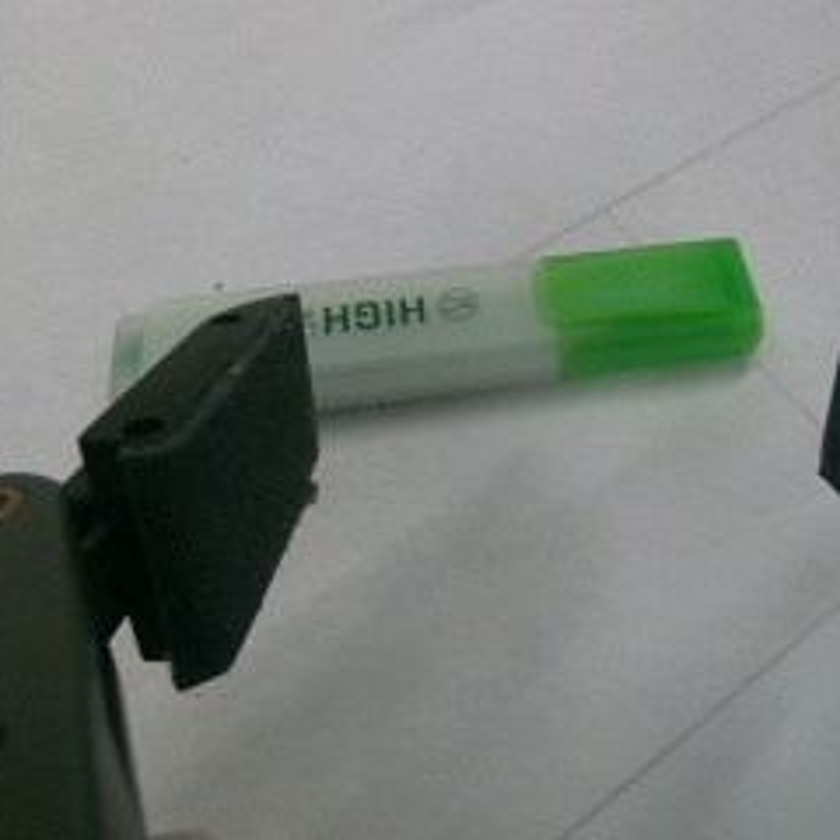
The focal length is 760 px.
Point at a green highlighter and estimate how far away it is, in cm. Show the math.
Pixel: (432, 334)
Edge pixels: (429, 273), (442, 394)
Apparent size = √((442 − 429)² + (394 − 273)²) = 122 px
Physical size ≈ 2.4 cm
Distance from the camera = focal length × physical size ÷ apparent size = 760 × 2.4 ÷ 122 = 15.0 cm
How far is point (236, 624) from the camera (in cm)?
8.5
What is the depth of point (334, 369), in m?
0.139
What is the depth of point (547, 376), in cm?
14.4
